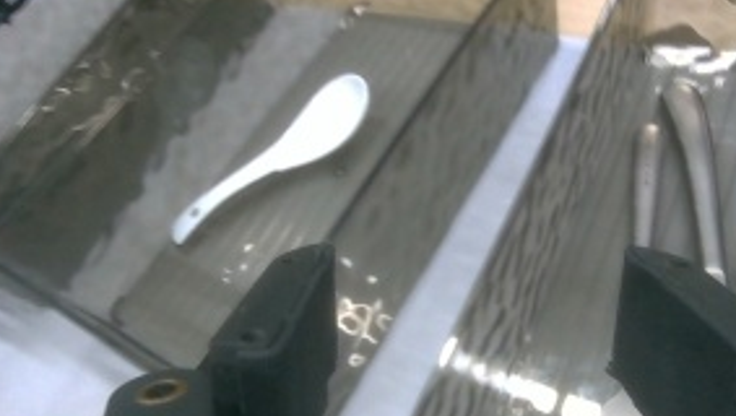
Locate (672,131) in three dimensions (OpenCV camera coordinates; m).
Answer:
(0.144, -0.037, 0.257)

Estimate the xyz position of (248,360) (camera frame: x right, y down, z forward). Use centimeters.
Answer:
(-1.4, 1.8, 6.9)

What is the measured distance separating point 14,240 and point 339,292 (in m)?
0.197

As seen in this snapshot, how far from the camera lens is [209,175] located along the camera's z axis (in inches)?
13.67

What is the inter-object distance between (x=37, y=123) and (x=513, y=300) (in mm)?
256

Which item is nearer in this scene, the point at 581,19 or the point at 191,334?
the point at 191,334

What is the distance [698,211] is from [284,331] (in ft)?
0.710

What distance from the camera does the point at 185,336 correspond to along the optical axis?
11.37 inches

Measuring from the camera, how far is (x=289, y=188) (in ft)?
1.055

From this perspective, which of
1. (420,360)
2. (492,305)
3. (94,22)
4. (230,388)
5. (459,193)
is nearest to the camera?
(230,388)

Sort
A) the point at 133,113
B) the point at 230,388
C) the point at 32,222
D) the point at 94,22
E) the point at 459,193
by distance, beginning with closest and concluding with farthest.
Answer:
the point at 230,388, the point at 459,193, the point at 32,222, the point at 133,113, the point at 94,22

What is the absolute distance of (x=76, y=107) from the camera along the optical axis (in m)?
0.323

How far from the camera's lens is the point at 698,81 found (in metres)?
0.271

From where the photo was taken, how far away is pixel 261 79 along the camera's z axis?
0.372 m

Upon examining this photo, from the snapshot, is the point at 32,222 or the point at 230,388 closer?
the point at 230,388

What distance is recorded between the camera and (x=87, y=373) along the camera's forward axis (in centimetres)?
29.9

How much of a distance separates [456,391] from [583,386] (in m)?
0.072

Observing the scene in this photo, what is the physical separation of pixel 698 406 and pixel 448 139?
0.182 metres

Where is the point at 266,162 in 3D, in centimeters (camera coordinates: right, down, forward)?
(-5.4, -2.4, 31.7)

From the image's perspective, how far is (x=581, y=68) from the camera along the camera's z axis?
8.08 inches

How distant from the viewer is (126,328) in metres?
0.305

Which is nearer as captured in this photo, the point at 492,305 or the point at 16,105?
the point at 492,305

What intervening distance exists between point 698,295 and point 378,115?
266 mm
